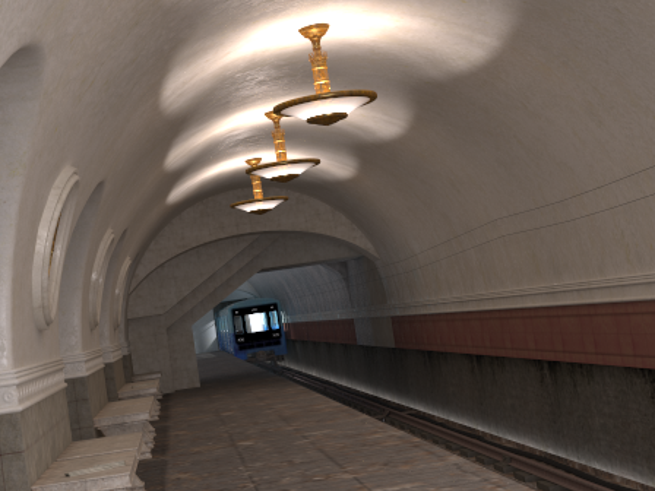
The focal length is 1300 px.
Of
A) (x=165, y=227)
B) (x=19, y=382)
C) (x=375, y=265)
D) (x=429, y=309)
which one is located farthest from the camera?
(x=375, y=265)

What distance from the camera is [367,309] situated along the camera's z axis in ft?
101

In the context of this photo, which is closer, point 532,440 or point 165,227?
point 532,440

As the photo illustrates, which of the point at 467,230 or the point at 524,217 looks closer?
the point at 524,217

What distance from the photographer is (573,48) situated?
11250 mm

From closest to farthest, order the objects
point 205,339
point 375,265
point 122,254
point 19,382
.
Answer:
1. point 19,382
2. point 122,254
3. point 375,265
4. point 205,339

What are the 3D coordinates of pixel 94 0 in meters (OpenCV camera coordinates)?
(-1.29, -1.35, 7.09)

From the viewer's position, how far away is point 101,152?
11.1 m

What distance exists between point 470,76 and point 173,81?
3392 millimetres

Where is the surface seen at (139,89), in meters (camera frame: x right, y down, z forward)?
(-1.57, -1.30, 10.72)

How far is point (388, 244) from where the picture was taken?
25270 mm

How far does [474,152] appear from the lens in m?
16.1

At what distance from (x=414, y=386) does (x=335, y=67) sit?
13170mm

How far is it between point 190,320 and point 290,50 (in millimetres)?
16177

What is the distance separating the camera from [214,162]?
20.8 metres

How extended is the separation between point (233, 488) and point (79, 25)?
182 inches

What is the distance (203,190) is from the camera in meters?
24.6

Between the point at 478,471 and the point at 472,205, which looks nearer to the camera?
the point at 478,471

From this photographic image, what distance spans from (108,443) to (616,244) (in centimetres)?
580

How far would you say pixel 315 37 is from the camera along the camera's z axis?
40.6ft

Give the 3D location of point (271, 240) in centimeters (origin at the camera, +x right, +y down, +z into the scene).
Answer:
(-124, -11, 2833)

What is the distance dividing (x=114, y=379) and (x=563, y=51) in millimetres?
10478

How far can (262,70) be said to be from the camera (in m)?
14.0
